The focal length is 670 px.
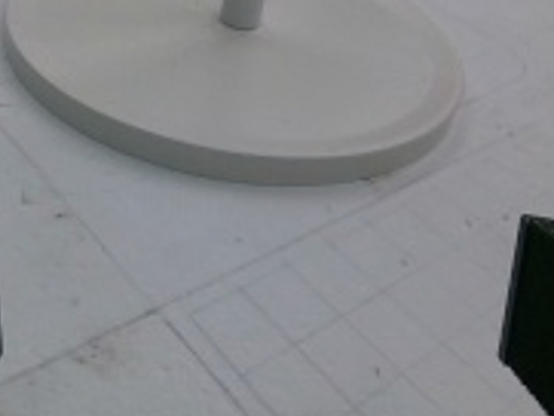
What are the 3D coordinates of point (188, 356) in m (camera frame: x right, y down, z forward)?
(-0.024, 0.040, 0.178)

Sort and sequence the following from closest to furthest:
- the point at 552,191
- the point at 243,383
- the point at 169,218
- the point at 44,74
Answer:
the point at 243,383, the point at 169,218, the point at 44,74, the point at 552,191

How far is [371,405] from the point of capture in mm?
180

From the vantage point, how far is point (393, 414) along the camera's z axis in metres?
0.180

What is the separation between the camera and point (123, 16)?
297 mm

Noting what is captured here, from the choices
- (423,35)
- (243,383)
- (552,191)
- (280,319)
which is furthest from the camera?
(423,35)

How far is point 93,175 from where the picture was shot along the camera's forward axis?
22.5 cm

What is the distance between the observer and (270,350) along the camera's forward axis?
7.34 inches

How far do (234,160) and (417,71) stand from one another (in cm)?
11.8

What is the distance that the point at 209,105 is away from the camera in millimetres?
256

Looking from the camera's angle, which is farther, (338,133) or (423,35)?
(423,35)

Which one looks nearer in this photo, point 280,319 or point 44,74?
point 280,319

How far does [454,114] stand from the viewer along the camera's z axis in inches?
12.32

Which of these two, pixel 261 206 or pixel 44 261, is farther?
pixel 261 206

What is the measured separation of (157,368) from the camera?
173 millimetres

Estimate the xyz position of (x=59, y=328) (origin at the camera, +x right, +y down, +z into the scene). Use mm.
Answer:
(-59, 33, 174)

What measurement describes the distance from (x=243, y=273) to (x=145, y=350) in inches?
1.69

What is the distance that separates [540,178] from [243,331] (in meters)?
0.157

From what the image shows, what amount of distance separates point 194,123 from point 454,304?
0.356 feet

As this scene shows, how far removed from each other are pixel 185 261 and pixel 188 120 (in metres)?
0.063

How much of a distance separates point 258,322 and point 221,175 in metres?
0.066

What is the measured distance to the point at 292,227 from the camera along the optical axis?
0.228 metres

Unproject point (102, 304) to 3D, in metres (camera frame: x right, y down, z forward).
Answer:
(-0.050, 0.027, 0.184)
